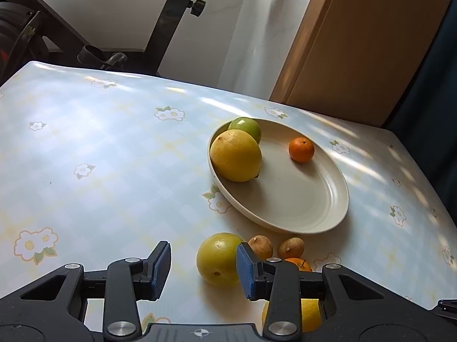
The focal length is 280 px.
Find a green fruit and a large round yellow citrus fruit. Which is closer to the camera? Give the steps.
Green fruit: pixel (250, 123), depth: about 34.4 cm
Large round yellow citrus fruit: pixel (234, 152), depth: about 29.3 cm
Comparison: 29.3 < 34.4
Answer: large round yellow citrus fruit
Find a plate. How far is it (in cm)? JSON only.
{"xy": [291, 197], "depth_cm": 33.4}
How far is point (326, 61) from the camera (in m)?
0.48
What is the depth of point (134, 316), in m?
0.07
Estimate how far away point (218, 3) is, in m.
0.88
